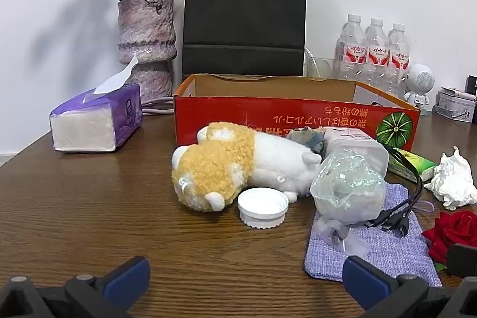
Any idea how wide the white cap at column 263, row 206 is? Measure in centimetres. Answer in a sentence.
Width-wise, the white cap at column 263, row 206 comes in at 4.1 centimetres.
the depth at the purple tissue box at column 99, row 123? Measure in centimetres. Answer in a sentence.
In camera coordinates, the purple tissue box at column 99, row 123 has a depth of 35.8 centimetres.
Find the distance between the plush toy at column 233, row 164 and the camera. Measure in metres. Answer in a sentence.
The camera is separated from the plush toy at column 233, row 164 by 0.251 metres.
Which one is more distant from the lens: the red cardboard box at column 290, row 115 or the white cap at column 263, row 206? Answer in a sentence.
In this photo, of the red cardboard box at column 290, row 115 and the white cap at column 263, row 206, the more distant one is the red cardboard box.
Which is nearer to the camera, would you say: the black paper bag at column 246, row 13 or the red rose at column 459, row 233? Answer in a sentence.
Between the red rose at column 459, row 233 and the black paper bag at column 246, row 13, the nearer to the camera turns out to be the red rose.
